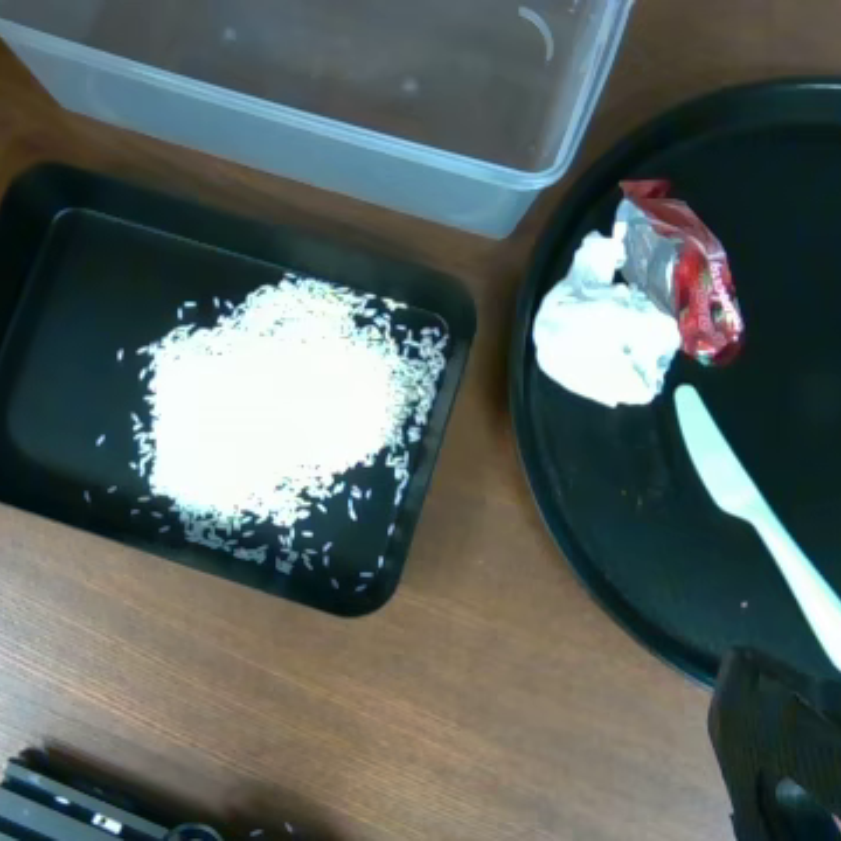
the red wrapper left or right of hand: right
the shallow black tray at x=106, y=253 distance from fingertips: 405 mm
